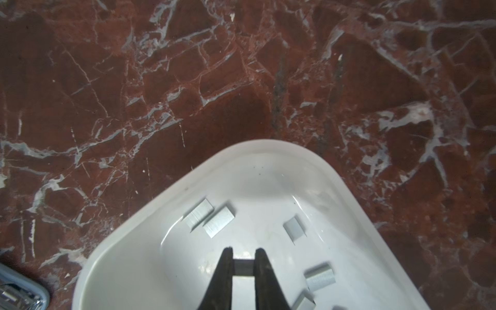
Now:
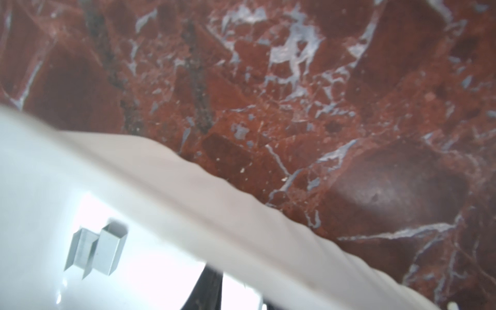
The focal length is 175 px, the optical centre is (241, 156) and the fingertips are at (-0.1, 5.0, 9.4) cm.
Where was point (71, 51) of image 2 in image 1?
[256, 94]
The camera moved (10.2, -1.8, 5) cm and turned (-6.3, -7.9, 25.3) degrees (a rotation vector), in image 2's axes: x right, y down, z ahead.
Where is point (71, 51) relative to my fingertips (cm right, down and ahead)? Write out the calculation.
Match in image 1: (256, 94)
Lens distortion: small
Corrected for the turn = (256, 94) rotated by (6.3, 7.9, -25.3) degrees = (247, 65)
Disparity in x = 247 - 71 = 176 px
Pixels from centre = 247 - 241 = 6 px
Depth = (focal length * move right - pixels from centre * move ahead) / disparity = (175 * 10.2 - 6 * 5) / 176 = (1785 - 30) / 176 = 1755 / 176 = 10.0 cm
Right of the camera ~ -9.8 cm
Down from the camera ~ -5.6 cm
Offset = (right, down, depth) - fingertips = (-9.8, -5.6, 10.0) - (-0.1, 5.0, 9.4) = (-9.7, -10.6, 0.6) cm
Between the fingers? no
